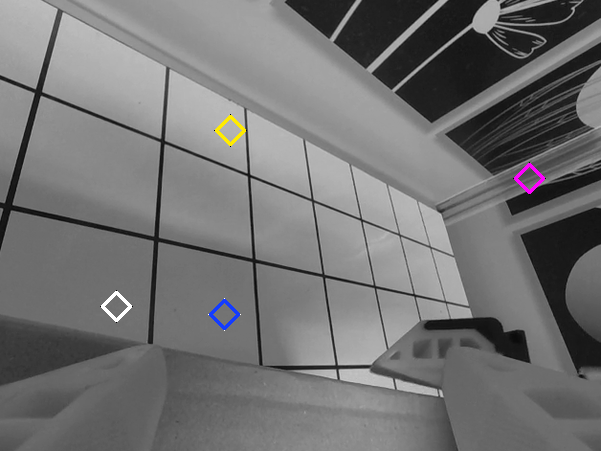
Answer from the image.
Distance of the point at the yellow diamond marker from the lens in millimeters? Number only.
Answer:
422
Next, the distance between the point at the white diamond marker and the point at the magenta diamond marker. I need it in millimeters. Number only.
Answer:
749
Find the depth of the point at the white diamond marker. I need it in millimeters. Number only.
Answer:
263
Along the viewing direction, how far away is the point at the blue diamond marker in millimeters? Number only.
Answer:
322
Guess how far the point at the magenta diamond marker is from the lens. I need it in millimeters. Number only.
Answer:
726
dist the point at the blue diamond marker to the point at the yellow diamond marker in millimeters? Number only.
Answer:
208
